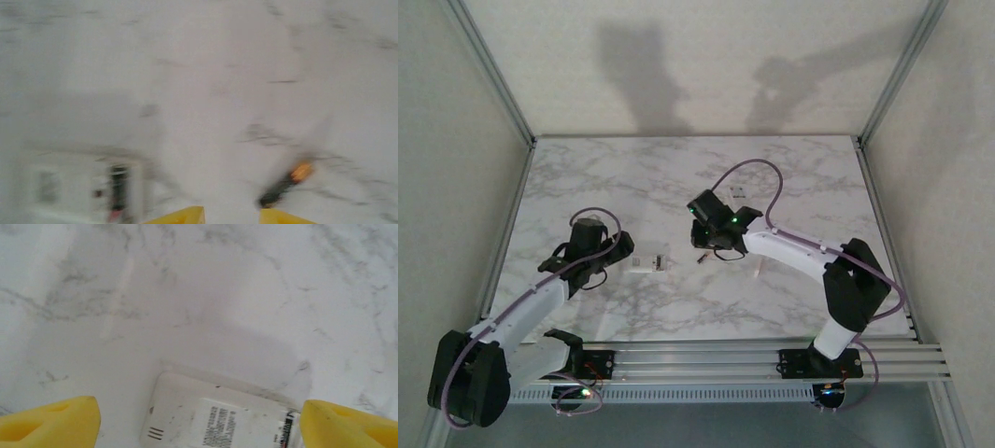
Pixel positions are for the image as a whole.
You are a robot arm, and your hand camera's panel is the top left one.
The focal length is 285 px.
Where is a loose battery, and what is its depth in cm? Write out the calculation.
Pixel: (289, 181)
Edges: (259, 206), (310, 164)
Span in the image = sqrt((310 - 259)^2 + (206 - 164)^2) = 66 px
Real span: about 4.3 cm
Distance from the camera = focal length * real span / span in the image = 285 * 4.3 / 66 = 18.6 cm
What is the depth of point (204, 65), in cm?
20.5
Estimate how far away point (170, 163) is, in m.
0.213
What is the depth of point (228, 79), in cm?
20.0
